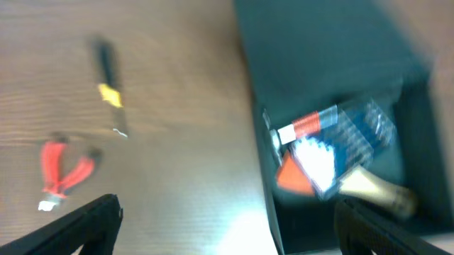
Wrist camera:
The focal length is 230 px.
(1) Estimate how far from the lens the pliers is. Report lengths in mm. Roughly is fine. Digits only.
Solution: 339
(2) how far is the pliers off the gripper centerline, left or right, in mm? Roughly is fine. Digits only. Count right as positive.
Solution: -257
